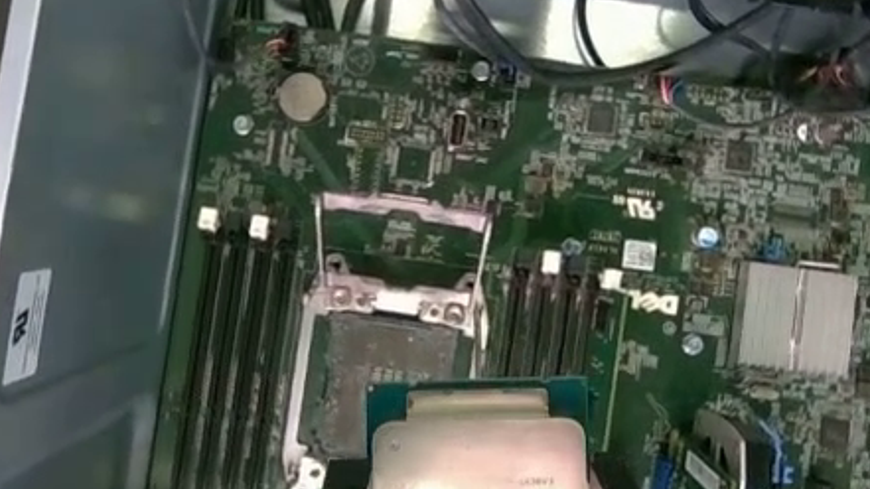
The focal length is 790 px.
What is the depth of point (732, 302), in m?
0.317
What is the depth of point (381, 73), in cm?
32.5
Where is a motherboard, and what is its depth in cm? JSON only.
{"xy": [415, 215], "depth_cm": 32.1}
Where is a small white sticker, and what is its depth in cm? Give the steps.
Location: (34, 284)
Edge pixels: (18, 379), (34, 270)
Span in pixels = sqrt((34 - 18)**2 + (379 - 270)**2) = 110 px
Real span ~ 3.0 cm
Depth = focal length * real span / span in pixels = 790 * 3.0 / 110 = 21.5 cm
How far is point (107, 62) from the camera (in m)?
0.233
